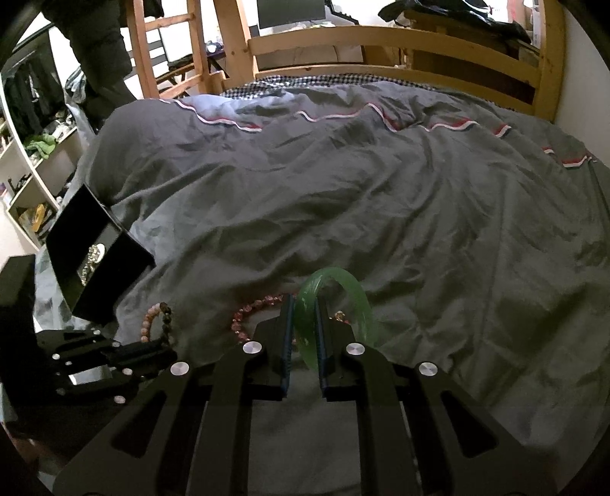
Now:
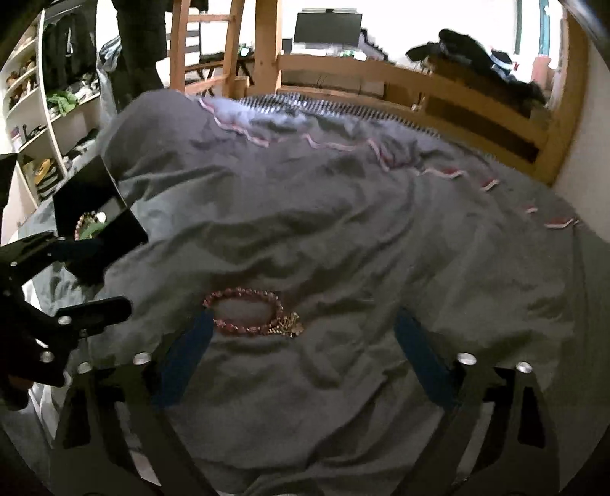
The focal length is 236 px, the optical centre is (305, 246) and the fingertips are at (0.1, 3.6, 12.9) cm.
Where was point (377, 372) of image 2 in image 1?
[442, 357]
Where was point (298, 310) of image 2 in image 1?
[342, 306]
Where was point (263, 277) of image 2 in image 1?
[294, 277]
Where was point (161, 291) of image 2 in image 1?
[181, 320]
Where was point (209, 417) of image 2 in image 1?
[265, 447]
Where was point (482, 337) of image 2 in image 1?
[543, 298]
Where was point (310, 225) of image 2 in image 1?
[332, 206]
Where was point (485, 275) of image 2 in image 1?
[529, 227]
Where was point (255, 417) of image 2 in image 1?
[318, 439]
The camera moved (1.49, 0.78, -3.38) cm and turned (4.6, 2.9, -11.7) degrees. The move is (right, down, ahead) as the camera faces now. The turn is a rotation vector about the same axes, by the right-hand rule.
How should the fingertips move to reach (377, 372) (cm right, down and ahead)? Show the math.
Match in image 1: (442, 357)
Lens distortion: too large to triangulate
Depth by eye ≈ 17.0 cm
Right of the camera ≈ 6.0 cm
Down from the camera ≈ 10.5 cm
Offset = (right, down, depth) - fingertips = (6.0, 10.5, 17.0) - (0.1, 3.6, 12.9) = (5.9, 6.9, 4.1) cm
Is that point where the fingertips would close? no
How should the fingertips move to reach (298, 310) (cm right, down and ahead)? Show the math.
Match in image 1: (342, 306)
Lens distortion: small
Corrected for the turn = (342, 306) rotated by (-4.6, -2.9, 11.7) degrees = (316, 331)
Shift in y = 331 - 310 = 21 px
Pixels from centre = 331 - 246 = 85 px
Depth = (focal length · move down - pixels from centre · move ahead) / shift = (236 · 0.78 - 85 · (-3.38)) / 21 = (184.08 - (-287.3)) / 21 = 471.38 / 21 = 22.4 cm
Right of the camera = (x - centre x) · depth / focal length = (298 - 305) · 22.4 / 236 = -0.7 cm
Down from the camera = (y - centre y) · depth / focal length = (310 - 246) · 22.4 / 236 = 6.1 cm
Offset = (right, down, depth) - fingertips = (-0.7, 6.1, 22.4) - (0.1, 3.6, 12.9) = (-0.8, 2.5, 9.5) cm
Is that point where the fingertips would close? no
